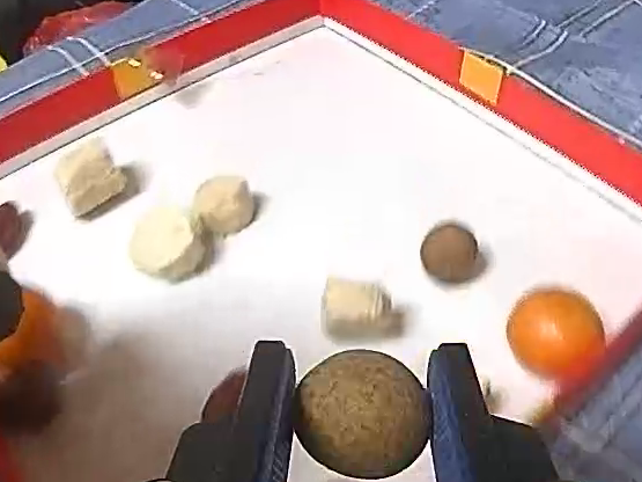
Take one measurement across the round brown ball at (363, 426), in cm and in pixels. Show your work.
Actual span ≈ 2.0 cm
Opposite edges: (363, 349), (363, 479)
Span in pixels = 479 - 349 = 130 px
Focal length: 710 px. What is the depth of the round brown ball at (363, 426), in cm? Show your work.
Depth = focal length · actual span / span in pixels = 710 · 2.0 / 130 = 10.9 cm
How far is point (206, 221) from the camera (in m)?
0.280
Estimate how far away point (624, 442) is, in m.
0.213
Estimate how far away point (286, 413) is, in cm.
9.9
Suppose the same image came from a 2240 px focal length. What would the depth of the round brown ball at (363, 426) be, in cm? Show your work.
Depth = focal length · actual span / span in pixels = 2240 · 2.0 / 130 = 34.5 cm
